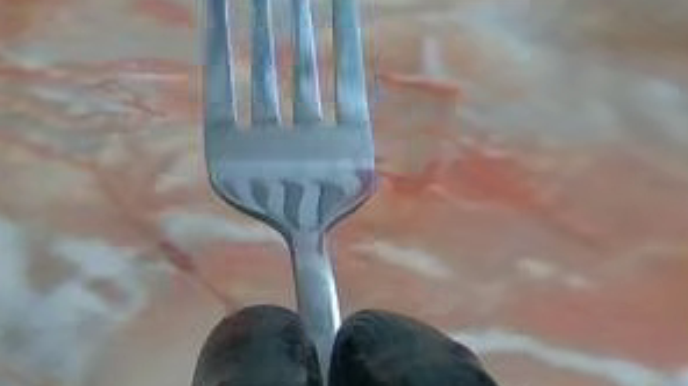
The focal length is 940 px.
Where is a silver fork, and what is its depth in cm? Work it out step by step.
Location: (305, 173)
Endpoints: (205, 138), (370, 138)
Span in the image = 370 - 205 = 165 px
Actual span ≈ 2.4 cm
Distance = focal length × actual span / span in the image = 940 × 2.4 / 165 = 13.7 cm
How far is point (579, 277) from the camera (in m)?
0.221
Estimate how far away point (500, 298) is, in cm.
21.3
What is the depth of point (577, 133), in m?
0.271
